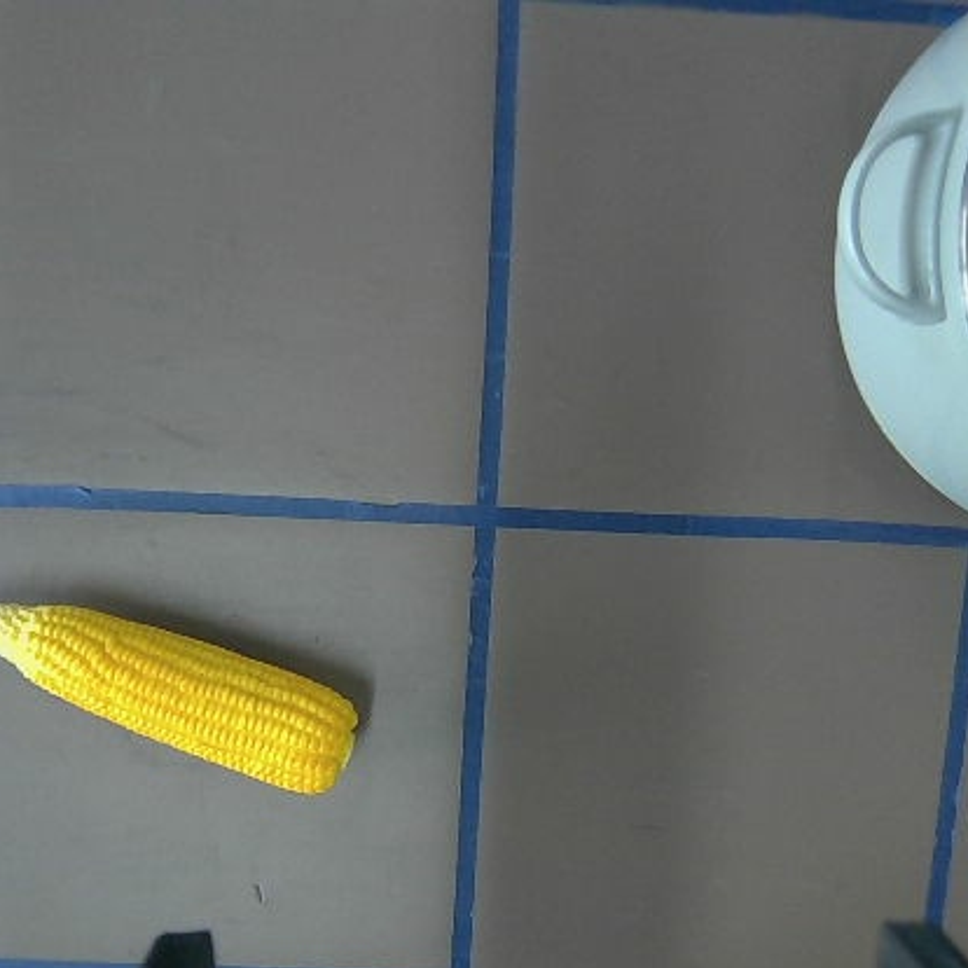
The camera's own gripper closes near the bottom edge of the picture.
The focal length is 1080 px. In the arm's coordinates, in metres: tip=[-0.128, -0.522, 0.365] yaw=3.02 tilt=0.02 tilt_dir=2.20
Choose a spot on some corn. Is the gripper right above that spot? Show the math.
Corn: at (256, 718)
Where the gripper would land: (466, 590)
Gap right in the picture ≈ -0.096 m
Gap up in the picture ≈ -0.051 m
Picture right, in the arm's axes = (cos(yaw), sin(yaw)) = (cos(3.02), sin(3.02)) = (-0.993, 0.121)
Picture up, in the arm's axes = (-sin(yaw), cos(yaw)) = (-0.121, -0.993)
Move = gap right · picture right + gap up · picture up = -0.096 · (-0.993, 0.121) + (-0.051) · (-0.121, -0.993) = (0.101, 0.039) m
New position = tip + move = (-0.128, -0.522) + (0.101, 0.039) = (-0.027, -0.483) m
Distance to move = √(0.101² + 0.039²) = 0.108 m
Lined up (within 0.02 m)? 0.108 ≥ 0.02, so no
